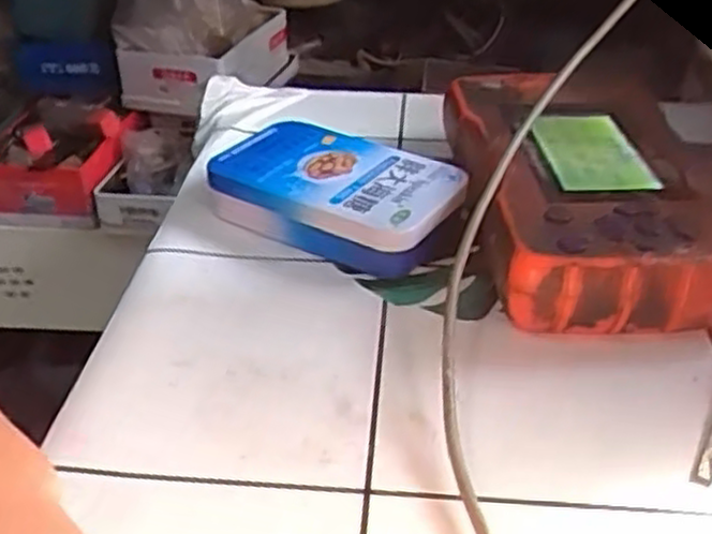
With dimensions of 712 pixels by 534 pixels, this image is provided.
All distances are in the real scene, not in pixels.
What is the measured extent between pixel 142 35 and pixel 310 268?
40.9 centimetres

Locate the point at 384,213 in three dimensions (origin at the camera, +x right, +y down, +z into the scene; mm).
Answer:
(11, -21, 321)

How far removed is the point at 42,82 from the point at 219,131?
35.6cm

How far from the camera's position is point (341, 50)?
0.826m

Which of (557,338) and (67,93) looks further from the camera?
(67,93)

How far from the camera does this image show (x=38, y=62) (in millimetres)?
704

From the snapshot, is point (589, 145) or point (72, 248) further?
point (72, 248)

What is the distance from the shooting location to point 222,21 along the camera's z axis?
0.742 m

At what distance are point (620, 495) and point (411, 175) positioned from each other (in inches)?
6.30

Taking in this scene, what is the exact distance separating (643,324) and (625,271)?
1.10 inches

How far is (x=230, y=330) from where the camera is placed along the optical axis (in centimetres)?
29.7

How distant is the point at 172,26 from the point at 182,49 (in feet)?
0.066

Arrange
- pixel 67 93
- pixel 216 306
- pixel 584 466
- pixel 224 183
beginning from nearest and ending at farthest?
pixel 584 466, pixel 216 306, pixel 224 183, pixel 67 93

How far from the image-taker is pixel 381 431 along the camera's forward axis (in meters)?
0.258

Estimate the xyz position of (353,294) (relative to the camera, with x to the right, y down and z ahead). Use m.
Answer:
(-0.001, 0.011, 0.320)

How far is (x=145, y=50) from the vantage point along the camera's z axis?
0.662 m

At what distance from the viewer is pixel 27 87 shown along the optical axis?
722 millimetres

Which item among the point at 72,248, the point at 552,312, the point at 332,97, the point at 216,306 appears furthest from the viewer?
the point at 72,248

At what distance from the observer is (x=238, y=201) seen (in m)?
0.352

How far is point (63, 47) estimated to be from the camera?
695 millimetres

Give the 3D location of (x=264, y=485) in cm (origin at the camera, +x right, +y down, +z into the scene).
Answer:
(-2.7, 6.4, 23.9)

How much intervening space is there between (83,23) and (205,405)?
53.3 cm

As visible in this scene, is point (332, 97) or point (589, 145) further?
point (332, 97)
